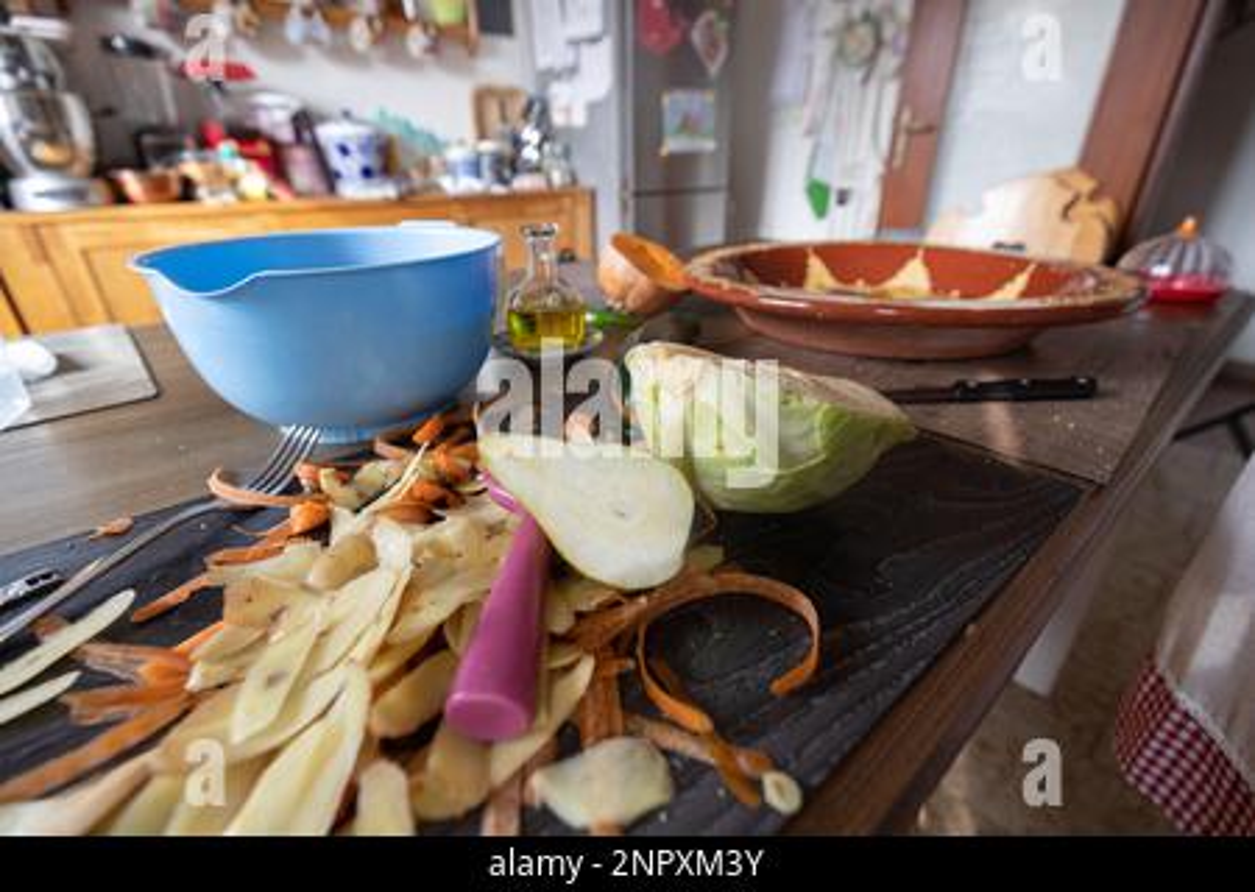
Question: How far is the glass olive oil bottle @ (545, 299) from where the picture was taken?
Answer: Around 62.1 centimetres.

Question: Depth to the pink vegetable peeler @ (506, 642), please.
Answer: About 27.5 centimetres from the camera.

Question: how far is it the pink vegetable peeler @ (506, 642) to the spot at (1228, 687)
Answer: About 61.6 centimetres.

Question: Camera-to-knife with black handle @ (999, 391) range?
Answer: About 53.7 centimetres from the camera.

